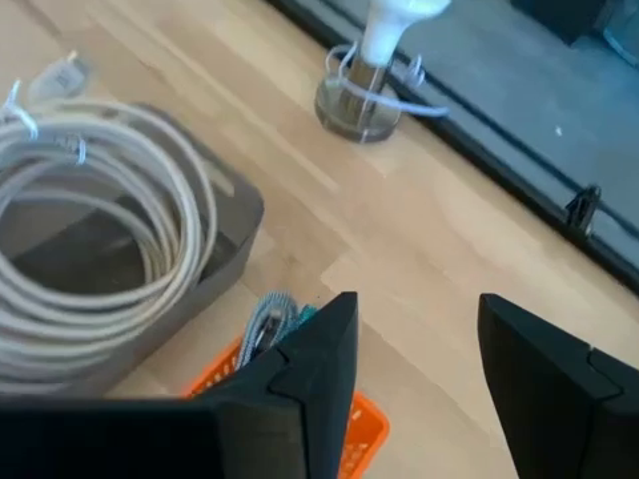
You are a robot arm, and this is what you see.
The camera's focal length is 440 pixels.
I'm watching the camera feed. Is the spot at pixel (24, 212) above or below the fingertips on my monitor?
above
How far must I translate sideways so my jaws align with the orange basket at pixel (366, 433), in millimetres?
left by 20 mm
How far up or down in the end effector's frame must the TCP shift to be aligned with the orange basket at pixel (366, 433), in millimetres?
down by 160 mm
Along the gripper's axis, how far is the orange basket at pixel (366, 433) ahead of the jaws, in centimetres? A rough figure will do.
approx. 12 cm
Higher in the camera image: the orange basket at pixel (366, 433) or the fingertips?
the fingertips
